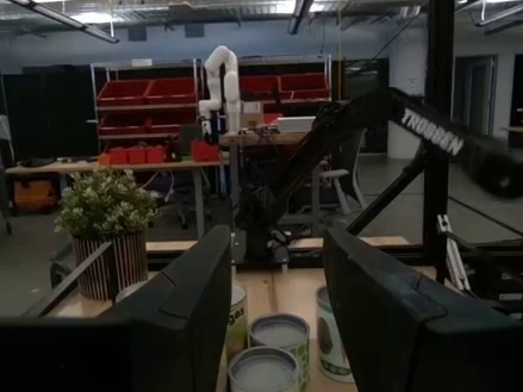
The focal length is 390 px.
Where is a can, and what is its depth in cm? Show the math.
Position in the image: (265, 372)
Opposite edges: (229, 369), (298, 369)
Apparent span = 298 − 229 = 69 px
Physical span ≈ 6.4 cm
Depth = focal length × physical span / apparent span = 390 × 6.4 / 69 = 36.2 cm
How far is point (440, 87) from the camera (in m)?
0.706
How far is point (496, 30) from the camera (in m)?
4.964
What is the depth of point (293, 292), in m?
0.696
